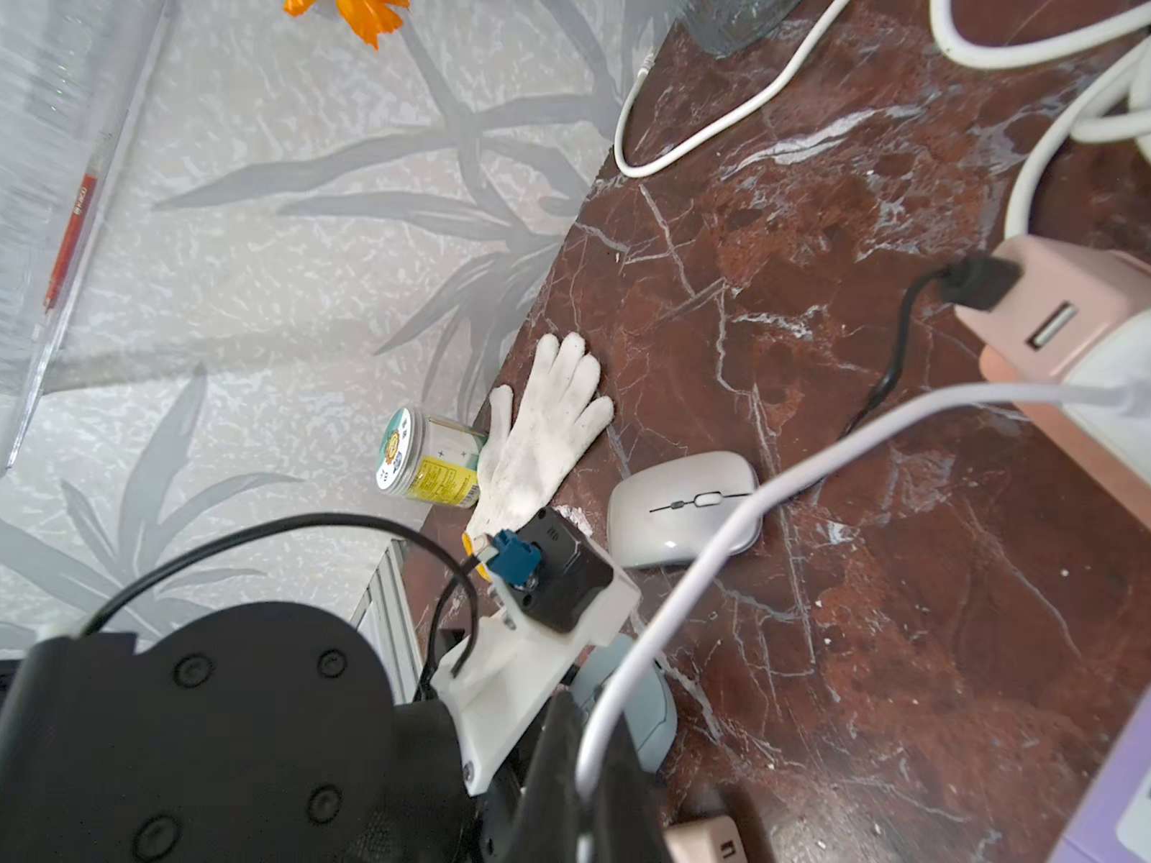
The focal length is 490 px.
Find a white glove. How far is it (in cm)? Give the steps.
Pixel: (542, 434)
Edge pixels: (477, 504), (590, 354)
Span in the image = sqrt((590 - 477)^2 + (504 - 354)^2) = 188 px
Real span ≈ 17.5 cm
Distance from the camera = focal length * real span / span in the image = 490 * 17.5 / 188 = 45.6 cm
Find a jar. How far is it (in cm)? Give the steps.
Pixel: (431, 466)
Edge pixels: (381, 446), (477, 468)
Span in the image = sqrt((477 - 381)^2 + (468 - 446)^2) = 98 px
Real span ≈ 9.4 cm
Distance from the camera = focal length * real span / span in the image = 490 * 9.4 / 98 = 47.0 cm
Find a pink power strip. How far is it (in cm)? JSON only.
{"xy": [1103, 288], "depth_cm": 13.4}
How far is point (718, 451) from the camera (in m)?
0.294
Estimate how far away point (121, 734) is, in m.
0.093
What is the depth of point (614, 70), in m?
0.490
